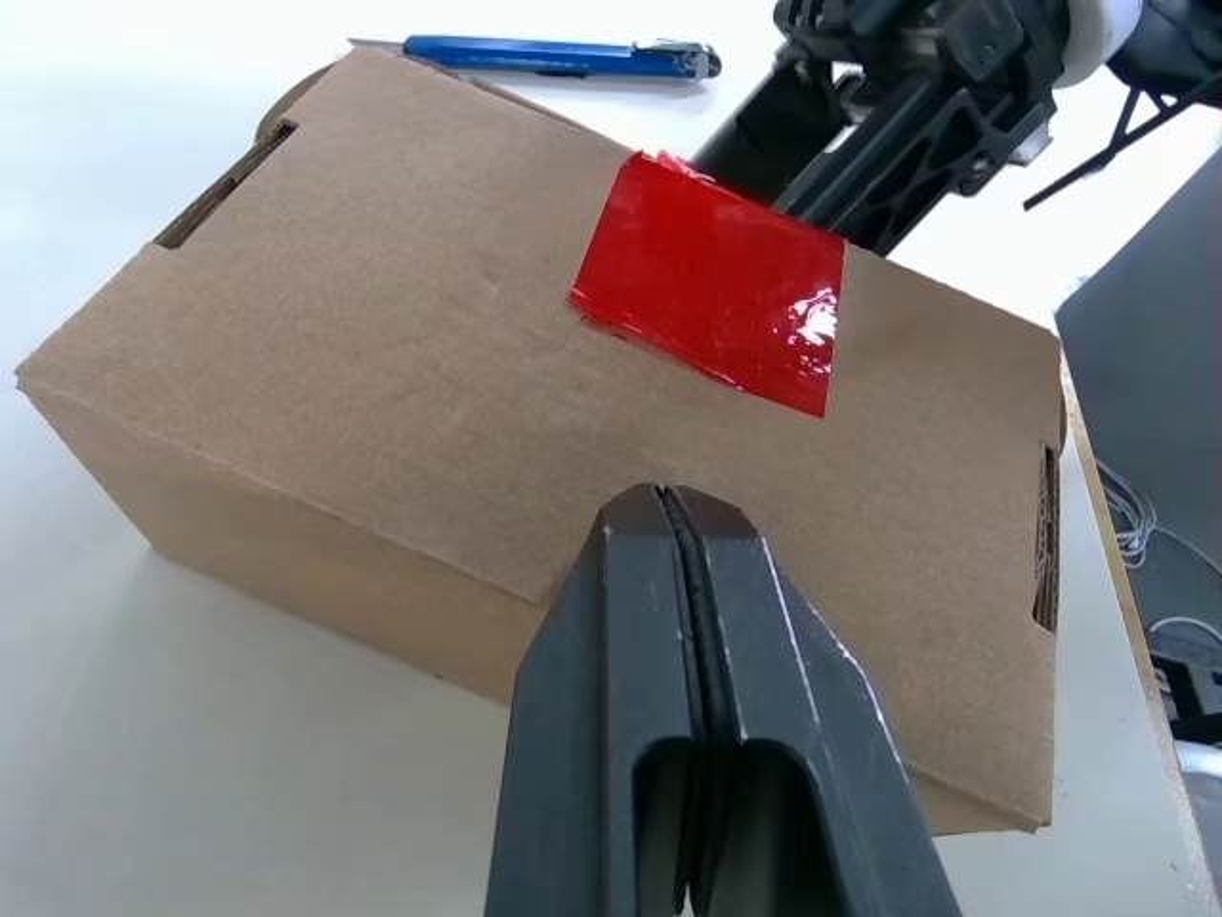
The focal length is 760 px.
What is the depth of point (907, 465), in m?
0.12
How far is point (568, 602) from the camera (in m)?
0.07
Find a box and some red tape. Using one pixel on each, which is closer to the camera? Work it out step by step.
Box: pixel (340, 390), depth: about 9.9 cm
Red tape: pixel (715, 277), depth: about 12.7 cm
Compare the depths: 9.9 < 12.7
Closer to the camera: box
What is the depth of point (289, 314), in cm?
10.4
